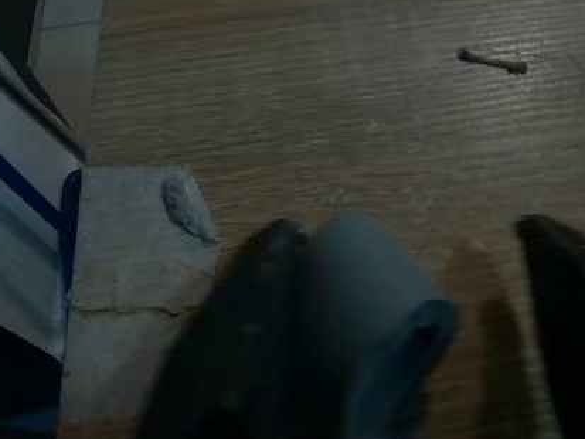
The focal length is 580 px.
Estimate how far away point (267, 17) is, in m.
0.15
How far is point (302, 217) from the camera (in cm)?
11.9
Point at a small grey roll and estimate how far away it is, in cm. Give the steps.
Pixel: (377, 323)
Edges: (298, 326), (449, 341)
Apparent span = √((449 − 298)² + (341 − 326)²) = 152 px
True span ≈ 2.3 cm
Depth = focal length × true span / apparent span = 580 × 2.3 / 152 = 8.8 cm
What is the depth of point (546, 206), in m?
0.12
